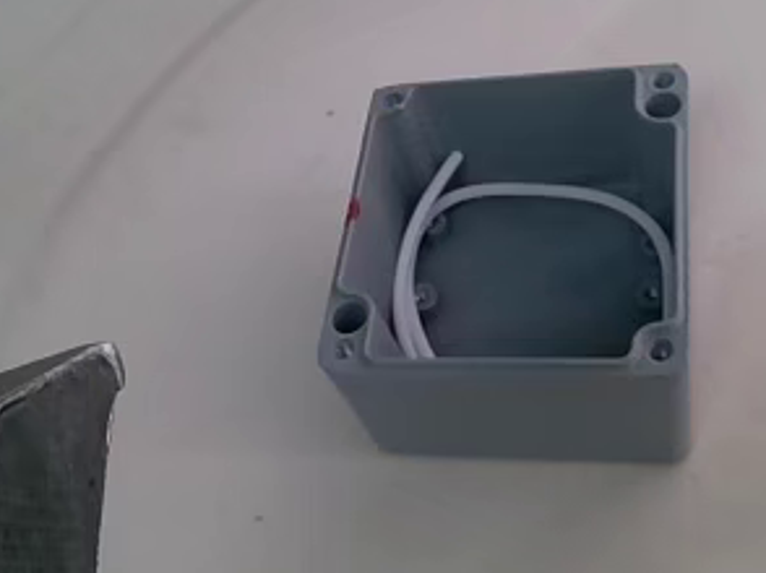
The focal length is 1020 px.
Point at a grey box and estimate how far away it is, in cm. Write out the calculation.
Position in the image: (553, 329)
Opposite edges: (504, 79), (504, 454)
Size in the image = 454 - 79 = 375 px
True size ≈ 8.0 cm
Distance from the camera = focal length * true size / size in the image = 1020 * 8.0 / 375 = 21.8 cm
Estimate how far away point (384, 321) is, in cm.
20.2
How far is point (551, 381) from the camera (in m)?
0.178
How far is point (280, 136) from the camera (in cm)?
29.6
